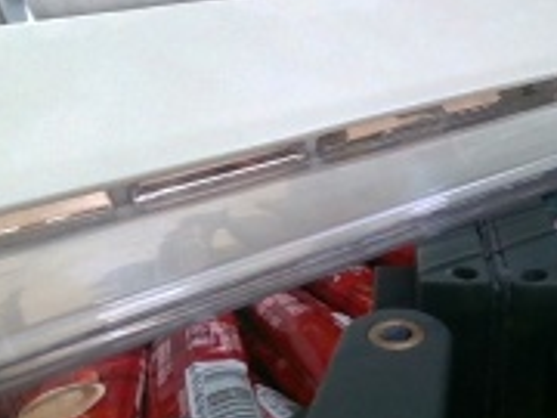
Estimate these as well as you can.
From the lens, point (23, 249) is about thirteen centimetres away.
Between point (295, 10) and point (524, 298), the nearer to the camera turns out to be point (524, 298).
The straight-line distance between point (459, 51) and point (23, 249) is thirteen centimetres.
In camera coordinates, point (366, 32) has a depth of nineteen centimetres.
Measured from the camera, the farther of point (345, 301) and point (459, 51) is point (459, 51).
Point (493, 69) is at a depth of nineteen centimetres.
